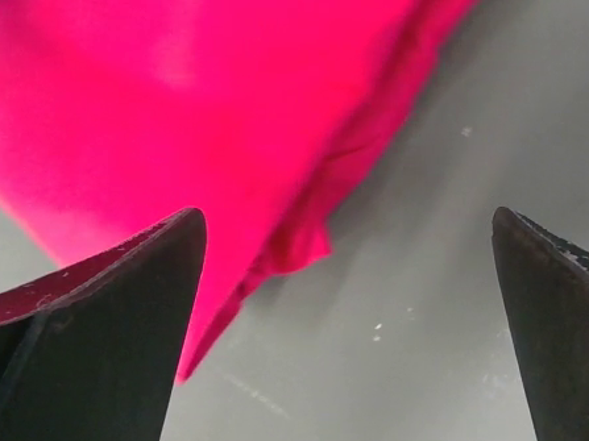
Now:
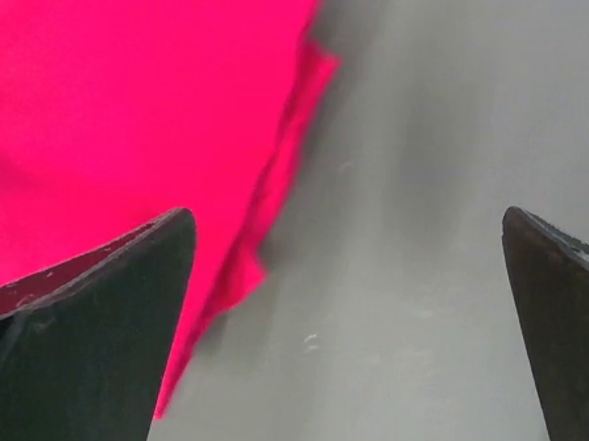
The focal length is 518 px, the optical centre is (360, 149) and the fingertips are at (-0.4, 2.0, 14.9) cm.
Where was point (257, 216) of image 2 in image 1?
[335, 173]
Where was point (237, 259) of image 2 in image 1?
[302, 219]
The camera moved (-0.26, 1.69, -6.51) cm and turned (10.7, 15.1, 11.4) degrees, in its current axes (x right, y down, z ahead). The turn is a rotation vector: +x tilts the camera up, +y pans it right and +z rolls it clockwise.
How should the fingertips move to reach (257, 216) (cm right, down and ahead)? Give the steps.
Match in image 1: (335, 173)
Lens distortion: small
Corrected for the turn = (335, 173) rotated by (-10.7, -15.1, -11.4) degrees = (207, 295)
Disparity in y = 295 - 216 = 79 px
Pixels from centre = 295 - 149 = 146 px
Depth = (focal length * move down - pixels from centre * move ahead) / disparity = (518 * 1.69 - 146 * (-6.51)) / 79 = (875.42 - (-950.46)) / 79 = 1825.88 / 79 = 23.1 cm
Right of the camera = (x - centre x) * depth / focal length = (257 - 360) * 23.1 / 518 = -4.6 cm
Down from the camera = (y - centre y) * depth / focal length = (216 - 149) * 23.1 / 518 = 3.0 cm
Offset = (right, down, depth) - fingertips = (-4.6, 3.0, 23.1) - (-0.4, 2.0, 14.9) = (-4.2, 1.0, 8.2) cm
Between the fingers? no
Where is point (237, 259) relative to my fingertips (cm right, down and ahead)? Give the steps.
Match in image 1: (302, 219)
Lens distortion: small
Corrected for the turn = (302, 219) rotated by (-10.7, -15.1, -11.4) degrees = (178, 356)
Disparity in y = 356 - 259 = 97 px
Pixels from centre = 356 - 149 = 207 px
Depth = (focal length * move down - pixels from centre * move ahead) / disparity = (518 * 1.69 - 207 * (-6.51)) / 97 = (875.42 - (-1347.57)) / 97 = 2222.99 / 97 = 22.9 cm
Right of the camera = (x - centre x) * depth / focal length = (237 - 360) * 22.9 / 518 = -5.4 cm
Down from the camera = (y - centre y) * depth / focal length = (259 - 149) * 22.9 / 518 = 4.9 cm
Offset = (right, down, depth) - fingertips = (-5.4, 4.9, 22.9) - (-0.4, 2.0, 14.9) = (-5.0, 2.9, 8.0) cm
Between the fingers? no
